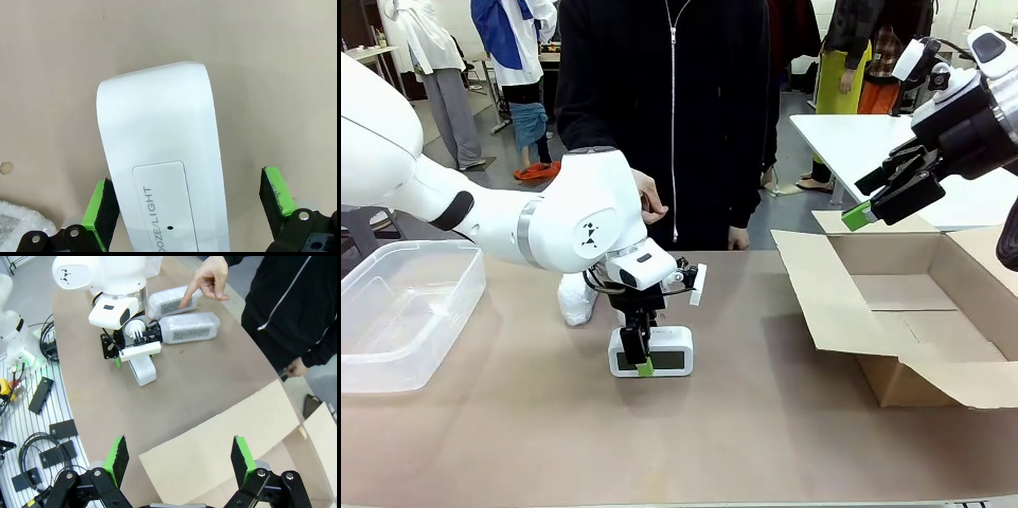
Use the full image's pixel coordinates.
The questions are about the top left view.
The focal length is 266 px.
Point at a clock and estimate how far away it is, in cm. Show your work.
Location: (157, 116)
Endpoints: (111, 176), (221, 161)
Size in pixels = sqrt((221 - 111)^2 + (176 - 161)^2) = 111 px
Real size ≈ 4.7 cm
Distance from the camera = focal length * real size / size in pixels = 266 * 4.7 / 111 = 11.3 cm
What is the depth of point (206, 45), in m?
0.168
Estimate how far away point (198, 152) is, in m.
0.107
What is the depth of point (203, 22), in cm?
16.5
